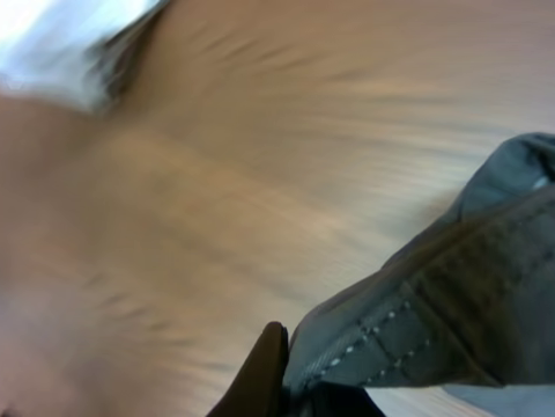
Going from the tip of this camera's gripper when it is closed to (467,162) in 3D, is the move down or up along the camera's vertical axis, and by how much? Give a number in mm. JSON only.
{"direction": "up", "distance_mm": 68}

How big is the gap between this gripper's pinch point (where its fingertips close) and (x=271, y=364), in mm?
26

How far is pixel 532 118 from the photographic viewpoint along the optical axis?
0.839 ft

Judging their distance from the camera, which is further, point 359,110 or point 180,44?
point 180,44

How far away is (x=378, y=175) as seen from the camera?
0.974 ft

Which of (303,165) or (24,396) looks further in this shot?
(24,396)

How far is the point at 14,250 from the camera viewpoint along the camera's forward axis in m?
0.47

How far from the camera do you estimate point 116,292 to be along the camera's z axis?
398 millimetres

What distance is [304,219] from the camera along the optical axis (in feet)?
1.05

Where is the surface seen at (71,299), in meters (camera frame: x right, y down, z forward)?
(-0.226, 0.100, 0.423)

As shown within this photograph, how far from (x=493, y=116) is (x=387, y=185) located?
0.09 metres

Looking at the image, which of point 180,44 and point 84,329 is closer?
point 180,44

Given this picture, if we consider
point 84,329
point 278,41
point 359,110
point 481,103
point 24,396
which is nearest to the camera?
point 481,103

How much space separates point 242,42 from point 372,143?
0.16 metres

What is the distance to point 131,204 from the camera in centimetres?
39.7

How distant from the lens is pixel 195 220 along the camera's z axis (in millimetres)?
363

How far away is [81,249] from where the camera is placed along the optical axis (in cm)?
42.1

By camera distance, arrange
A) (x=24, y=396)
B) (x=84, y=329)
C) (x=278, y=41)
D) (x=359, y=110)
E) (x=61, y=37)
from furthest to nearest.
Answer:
(x=24, y=396), (x=84, y=329), (x=61, y=37), (x=278, y=41), (x=359, y=110)

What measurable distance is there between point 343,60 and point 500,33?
0.12 meters

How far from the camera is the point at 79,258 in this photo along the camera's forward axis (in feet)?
1.38

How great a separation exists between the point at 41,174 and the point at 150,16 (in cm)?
22.6

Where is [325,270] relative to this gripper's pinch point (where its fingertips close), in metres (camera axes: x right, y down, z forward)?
(0.036, 0.017, 0.214)

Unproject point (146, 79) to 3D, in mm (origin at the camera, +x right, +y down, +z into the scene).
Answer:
(-138, -136, 401)

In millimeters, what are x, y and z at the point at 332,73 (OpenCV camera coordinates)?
(48, -115, 318)

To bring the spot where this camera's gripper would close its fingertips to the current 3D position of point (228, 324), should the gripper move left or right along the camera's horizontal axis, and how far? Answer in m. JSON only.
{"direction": "left", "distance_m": 0.048}

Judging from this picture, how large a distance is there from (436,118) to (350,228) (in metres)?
0.11

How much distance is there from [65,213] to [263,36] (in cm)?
29.4
